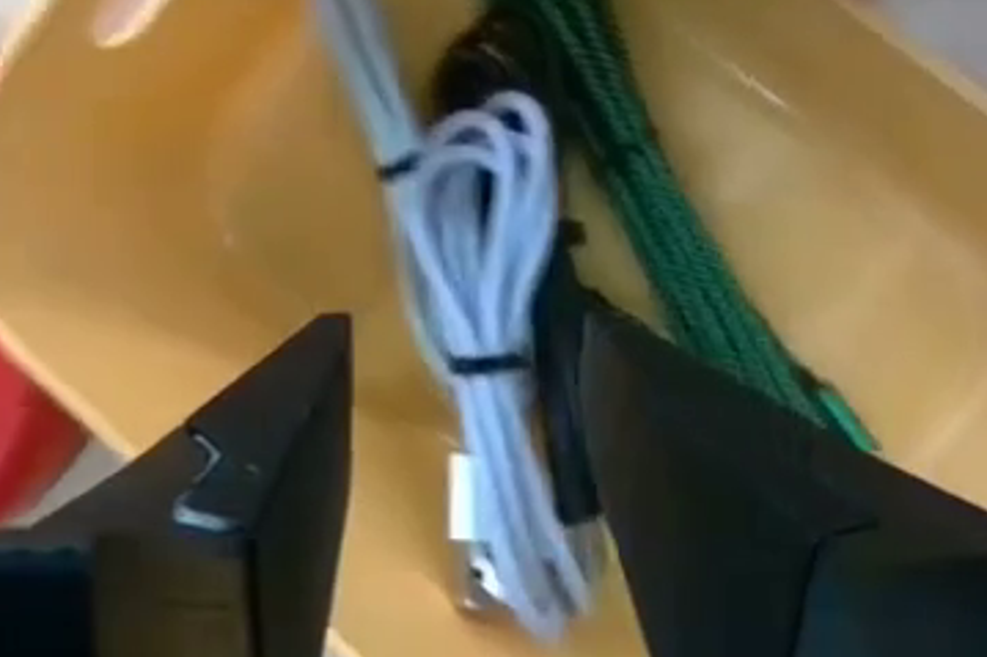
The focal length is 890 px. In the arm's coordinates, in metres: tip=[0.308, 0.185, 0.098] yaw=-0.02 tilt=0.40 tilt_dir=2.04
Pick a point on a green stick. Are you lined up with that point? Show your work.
Green stick: at (622, 174)
Going straight down, the gripper lands at: (527, 301)
Gap right in the image ≈ 0.019 m
Gap up in the image ≈ 0.025 m
Image right, in the arm's axes = (cos(yaw), sin(yaw)) = (cos(-0.02), sin(-0.02)) = (1.000, -0.020)
Image up, in the arm's axes = (-sin(yaw), cos(yaw)) = (0.020, 1.000)
Move = gap right × image right + gap up × image up = 0.019 × (1.000, -0.020) + 0.025 × (0.020, 1.000) = (0.019, 0.025) m
Goal = tip + move = (0.308, 0.185) + (0.019, 0.025) = (0.327, 0.210) m
Distance to move = √(0.019² + 0.025²) = 0.031 m
Lined up (within 0.02 m)? 0.031 ≥ 0.02, so no
